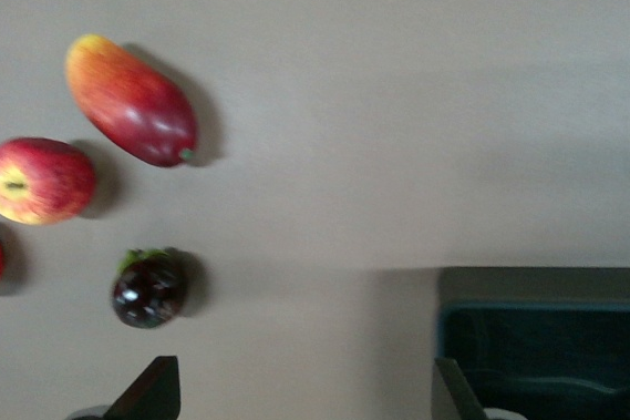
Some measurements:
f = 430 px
Question: How wide is the dark purple fruit at (148, 288) from the gripper's point of view?
A) 2.0 cm B) 1.2 cm C) 3.4 cm D) 5.8 cm
Answer: D)

Question: What depth would a depth sensor at the camera report for the red-orange mango at (132, 99)?
A) 30.6 cm B) 17.7 cm
Answer: A)

